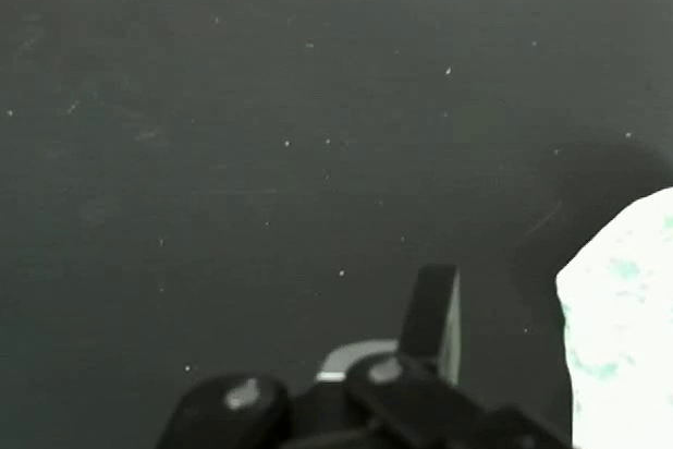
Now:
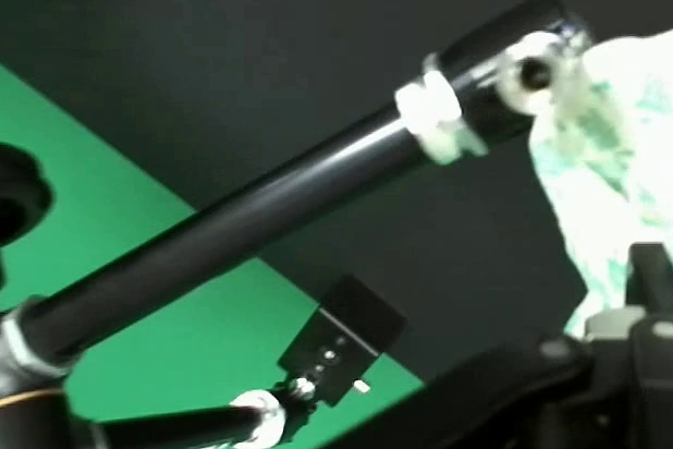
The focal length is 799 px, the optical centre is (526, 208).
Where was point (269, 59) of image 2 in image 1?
out of view
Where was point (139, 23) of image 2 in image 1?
out of view
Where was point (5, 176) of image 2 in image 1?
out of view
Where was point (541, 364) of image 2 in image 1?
on the gripper
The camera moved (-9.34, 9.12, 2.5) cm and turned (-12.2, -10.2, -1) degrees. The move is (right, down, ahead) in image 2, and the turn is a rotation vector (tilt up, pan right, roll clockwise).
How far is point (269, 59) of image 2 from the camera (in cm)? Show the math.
Same point in image 1: out of view, so can't triangulate
Depth ≈ 41.9 cm
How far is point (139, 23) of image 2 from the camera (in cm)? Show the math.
Same point in image 1: out of view, so can't triangulate
Depth ≈ 43.5 cm
